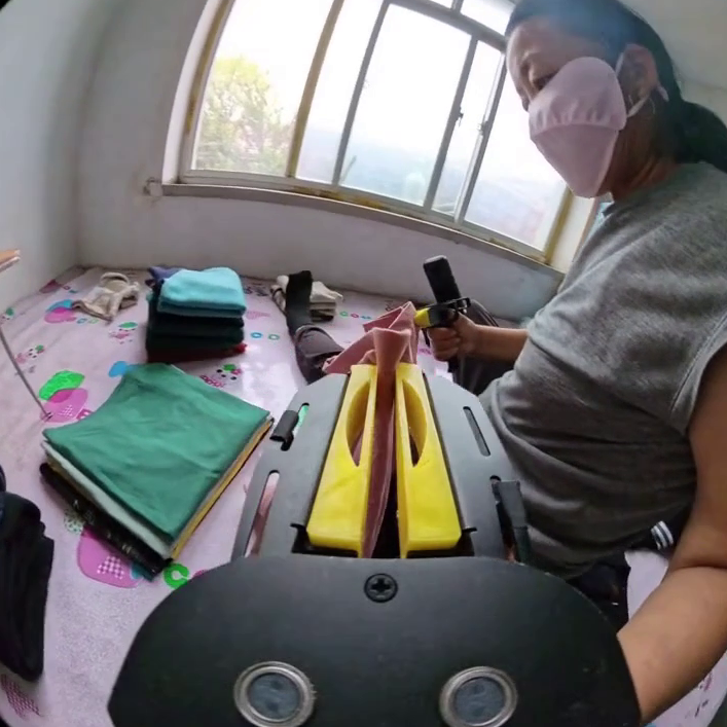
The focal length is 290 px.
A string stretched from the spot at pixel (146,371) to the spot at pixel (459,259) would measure 1.83 m.
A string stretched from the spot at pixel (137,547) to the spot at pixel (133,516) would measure 0.06 m.
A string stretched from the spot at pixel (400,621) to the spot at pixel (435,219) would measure 2.16 m.
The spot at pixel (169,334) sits 0.79 m from the camera.
